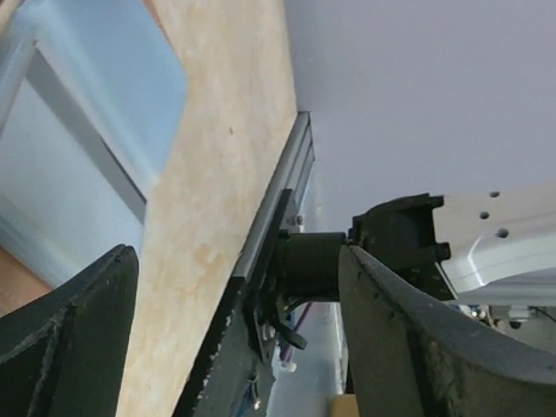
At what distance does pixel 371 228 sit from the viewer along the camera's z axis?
17.40 inches

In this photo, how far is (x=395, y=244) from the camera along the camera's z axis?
16.64 inches

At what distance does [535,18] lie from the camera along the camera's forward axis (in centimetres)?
62.1

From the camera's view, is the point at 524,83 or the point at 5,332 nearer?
the point at 5,332

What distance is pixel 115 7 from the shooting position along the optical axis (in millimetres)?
198

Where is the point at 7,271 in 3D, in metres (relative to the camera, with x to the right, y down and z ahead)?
(-0.079, 0.019, 0.145)

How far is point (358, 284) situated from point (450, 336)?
4.1 centimetres

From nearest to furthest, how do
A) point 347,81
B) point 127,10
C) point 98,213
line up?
1. point 98,213
2. point 127,10
3. point 347,81

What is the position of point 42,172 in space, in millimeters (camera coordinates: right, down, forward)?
(-69, -10, 145)

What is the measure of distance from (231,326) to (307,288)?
0.367ft

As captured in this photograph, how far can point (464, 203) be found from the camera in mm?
414

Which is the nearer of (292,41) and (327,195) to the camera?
(292,41)

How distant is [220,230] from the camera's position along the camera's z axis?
1.130 feet

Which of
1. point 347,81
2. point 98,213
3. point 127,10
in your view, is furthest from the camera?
point 347,81

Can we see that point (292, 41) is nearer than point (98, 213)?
No

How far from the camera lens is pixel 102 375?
10.8 centimetres

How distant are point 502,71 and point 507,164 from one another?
12.9 cm

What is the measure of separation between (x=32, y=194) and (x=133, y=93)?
0.258ft

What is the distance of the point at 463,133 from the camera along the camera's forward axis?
707mm

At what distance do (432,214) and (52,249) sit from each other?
332mm

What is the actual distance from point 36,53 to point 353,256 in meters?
0.109

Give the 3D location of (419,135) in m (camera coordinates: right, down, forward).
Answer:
(0.191, -0.100, 0.722)

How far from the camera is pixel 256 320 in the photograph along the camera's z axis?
392 millimetres
